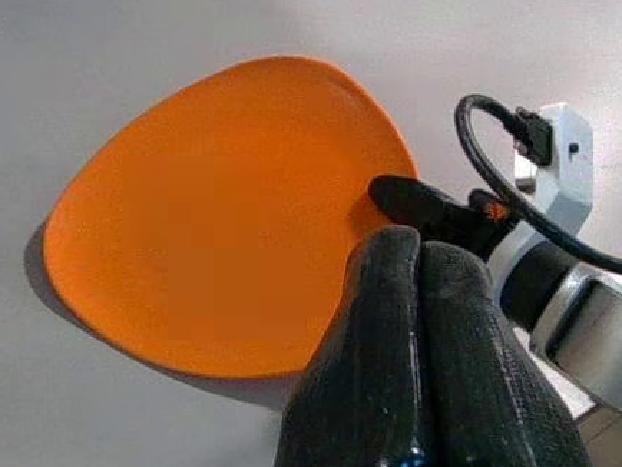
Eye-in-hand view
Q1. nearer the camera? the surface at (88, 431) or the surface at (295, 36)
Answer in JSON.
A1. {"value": "surface at (88, 431)"}

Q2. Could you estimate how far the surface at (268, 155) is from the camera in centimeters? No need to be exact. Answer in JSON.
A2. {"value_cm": 36}

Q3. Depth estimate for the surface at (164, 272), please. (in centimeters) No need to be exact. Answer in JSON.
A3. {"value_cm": 33}

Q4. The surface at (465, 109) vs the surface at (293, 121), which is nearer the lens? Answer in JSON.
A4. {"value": "surface at (465, 109)"}

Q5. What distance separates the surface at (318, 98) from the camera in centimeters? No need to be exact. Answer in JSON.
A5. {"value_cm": 36}

